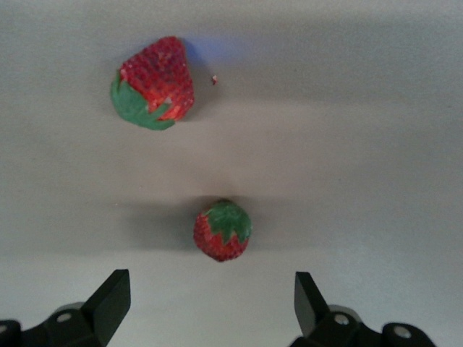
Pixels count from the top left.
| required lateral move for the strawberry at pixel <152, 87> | left |
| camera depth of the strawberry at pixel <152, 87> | 10.4 cm |
